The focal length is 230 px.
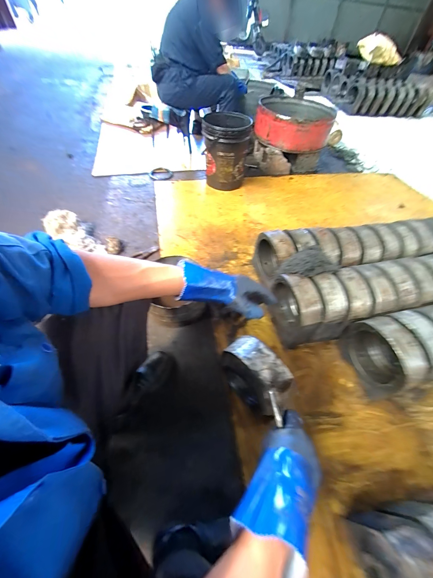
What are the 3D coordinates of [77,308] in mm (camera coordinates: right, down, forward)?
(-219, 30, 382)

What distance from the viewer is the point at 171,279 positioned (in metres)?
0.442

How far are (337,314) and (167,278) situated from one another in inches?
24.33

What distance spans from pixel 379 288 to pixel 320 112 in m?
1.727

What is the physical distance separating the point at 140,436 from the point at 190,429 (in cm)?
14.7

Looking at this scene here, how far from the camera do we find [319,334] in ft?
2.824

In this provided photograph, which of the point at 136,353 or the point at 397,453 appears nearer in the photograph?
the point at 136,353

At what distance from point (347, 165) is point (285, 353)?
2063 mm

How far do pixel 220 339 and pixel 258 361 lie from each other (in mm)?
304

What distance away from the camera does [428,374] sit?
0.669 metres

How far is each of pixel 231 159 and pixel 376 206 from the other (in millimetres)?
1121

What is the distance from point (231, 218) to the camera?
144.8cm

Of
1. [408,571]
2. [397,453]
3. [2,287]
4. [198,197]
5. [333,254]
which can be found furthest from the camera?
[198,197]

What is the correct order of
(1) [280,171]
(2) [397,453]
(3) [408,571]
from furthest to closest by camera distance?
1. (1) [280,171]
2. (2) [397,453]
3. (3) [408,571]

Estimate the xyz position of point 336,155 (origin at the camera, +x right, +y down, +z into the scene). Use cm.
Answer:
(118.5, -131.7, 217.6)

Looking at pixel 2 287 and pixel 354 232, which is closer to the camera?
pixel 2 287

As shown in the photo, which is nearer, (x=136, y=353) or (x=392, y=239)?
(x=136, y=353)

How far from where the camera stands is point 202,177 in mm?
1747

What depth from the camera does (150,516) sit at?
612 mm

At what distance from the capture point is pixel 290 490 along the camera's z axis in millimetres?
297

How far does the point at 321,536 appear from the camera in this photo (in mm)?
593

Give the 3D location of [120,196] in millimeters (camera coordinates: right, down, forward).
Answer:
(-631, -623, 1559)

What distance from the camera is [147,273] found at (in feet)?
1.393
